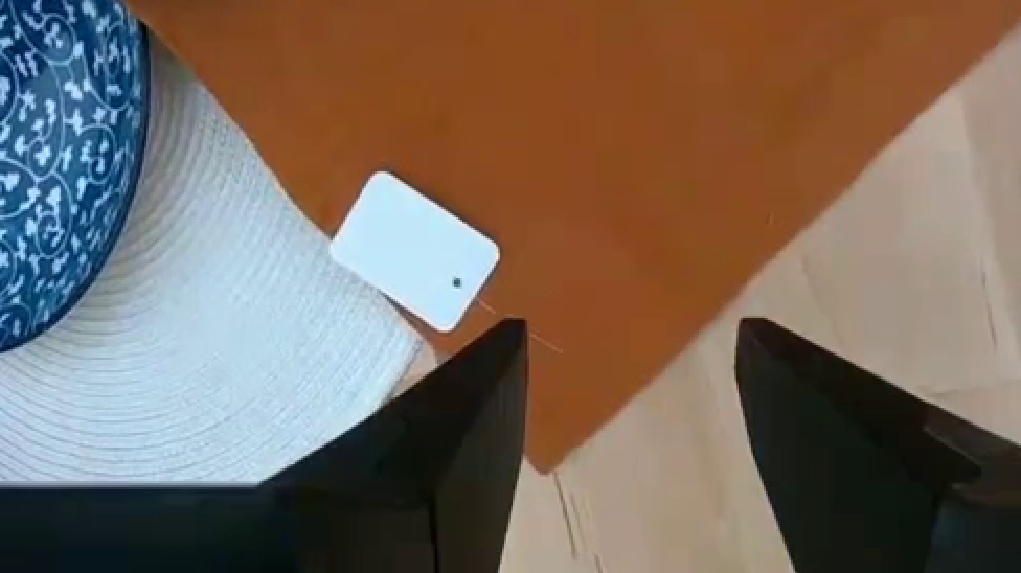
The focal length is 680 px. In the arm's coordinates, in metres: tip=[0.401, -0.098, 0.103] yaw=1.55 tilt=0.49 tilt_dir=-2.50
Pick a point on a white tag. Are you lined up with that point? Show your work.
White tag: at (419, 249)
Going straight down, the gripper lands at: (707, 292)
Gap right in the picture ≈ -0.093 m
Gap up in the picture ≈ 0.012 m
Picture right, in the arm's axes = (cos(yaw), sin(yaw)) = (cos(1.55), sin(1.55)) = (0.021, 1.000)
Picture up, in the arm's axes = (-sin(yaw), cos(yaw)) = (-1.000, 0.021)
Move = gap right × picture right + gap up × picture up = -0.093 × (0.021, 1.000) + 0.012 × (-1.000, 0.021) = (-0.014, -0.093) m
New position = tip + move = (0.401, -0.098) + (-0.014, -0.093) = (0.387, -0.191) m
Distance to move = √((-0.014)² + (-0.093)²) = 0.094 m
Lined up (within 0.02 m)? 0.094 ≥ 0.02, so no
